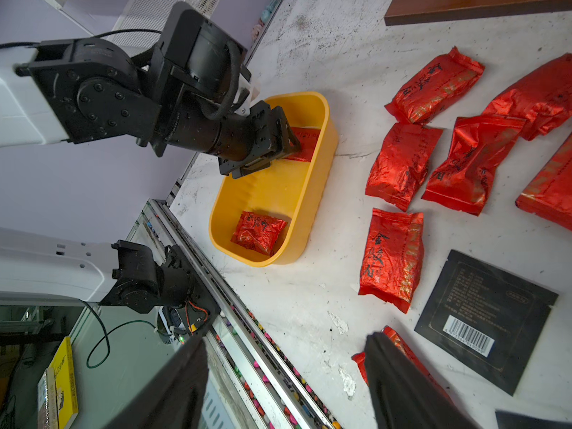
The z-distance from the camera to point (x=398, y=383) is 2.9 inches.
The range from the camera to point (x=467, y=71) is 10.8 inches.
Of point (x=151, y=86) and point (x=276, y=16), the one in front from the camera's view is point (x=151, y=86).
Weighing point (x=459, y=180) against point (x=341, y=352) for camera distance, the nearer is point (x=459, y=180).
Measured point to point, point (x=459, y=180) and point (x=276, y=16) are 22.3 inches apart.
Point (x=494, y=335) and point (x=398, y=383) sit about 8.6 inches from each other.
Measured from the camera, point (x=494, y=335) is 8.6 inches away.
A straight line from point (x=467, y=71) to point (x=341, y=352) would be 13.2 inches long.
